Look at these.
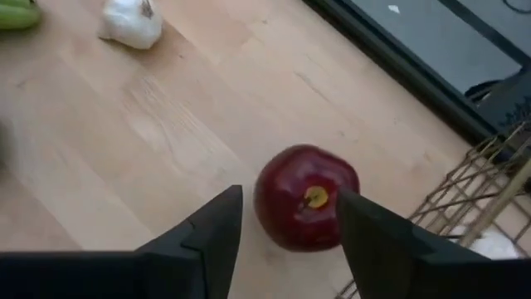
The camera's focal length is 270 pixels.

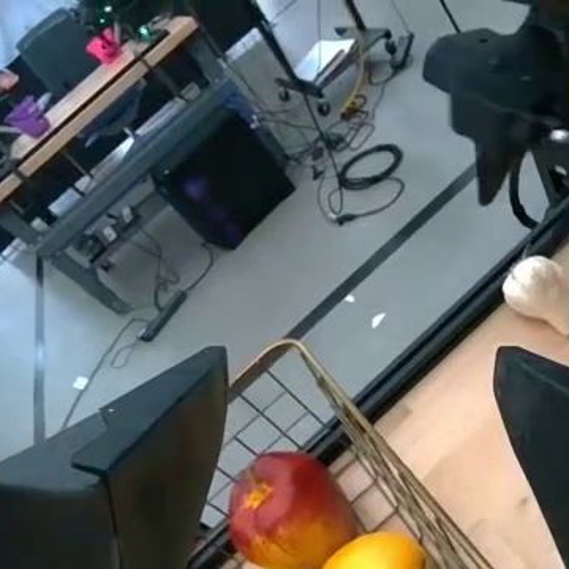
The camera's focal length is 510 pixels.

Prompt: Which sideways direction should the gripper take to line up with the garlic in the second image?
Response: right

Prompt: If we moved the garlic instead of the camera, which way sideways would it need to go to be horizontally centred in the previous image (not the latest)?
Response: right

